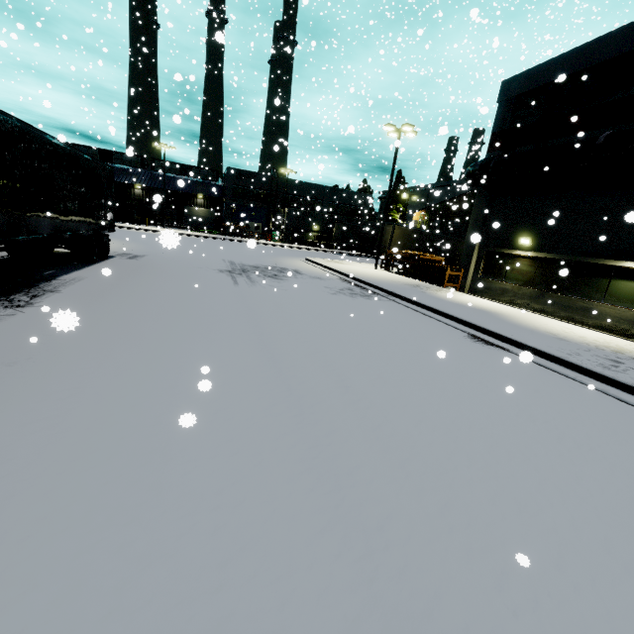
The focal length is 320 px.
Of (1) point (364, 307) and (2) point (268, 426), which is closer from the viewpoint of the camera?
(2) point (268, 426)

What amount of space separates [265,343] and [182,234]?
35.9 meters

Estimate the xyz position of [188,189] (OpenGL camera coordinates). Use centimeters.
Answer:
(-2008, 1993, -4962)

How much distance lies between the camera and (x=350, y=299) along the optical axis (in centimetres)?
1252

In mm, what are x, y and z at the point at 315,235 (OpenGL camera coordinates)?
(-218, 12004, -46562)

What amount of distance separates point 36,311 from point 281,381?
5.67 m

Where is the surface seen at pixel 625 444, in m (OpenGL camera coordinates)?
(4.45, -1.84, -4.57)

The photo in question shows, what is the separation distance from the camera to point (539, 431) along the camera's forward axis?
4.60 meters

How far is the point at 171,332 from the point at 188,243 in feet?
80.0

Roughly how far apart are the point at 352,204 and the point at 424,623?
58696 millimetres

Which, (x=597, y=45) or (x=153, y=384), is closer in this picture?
(x=153, y=384)

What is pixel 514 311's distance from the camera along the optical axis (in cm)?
1342

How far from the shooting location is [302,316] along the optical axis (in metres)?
9.07

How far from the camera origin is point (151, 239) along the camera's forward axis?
89.0 ft

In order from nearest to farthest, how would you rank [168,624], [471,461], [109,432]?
[168,624] → [109,432] → [471,461]

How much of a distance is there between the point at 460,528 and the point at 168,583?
7.71 feet

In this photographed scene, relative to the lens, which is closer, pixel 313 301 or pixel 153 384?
pixel 153 384

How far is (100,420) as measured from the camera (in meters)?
3.55

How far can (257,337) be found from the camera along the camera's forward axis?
6.89 meters

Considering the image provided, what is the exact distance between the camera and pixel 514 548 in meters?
2.68

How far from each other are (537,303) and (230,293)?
13.6m

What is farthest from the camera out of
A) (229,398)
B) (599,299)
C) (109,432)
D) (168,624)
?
(599,299)

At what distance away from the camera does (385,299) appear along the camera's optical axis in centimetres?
1362
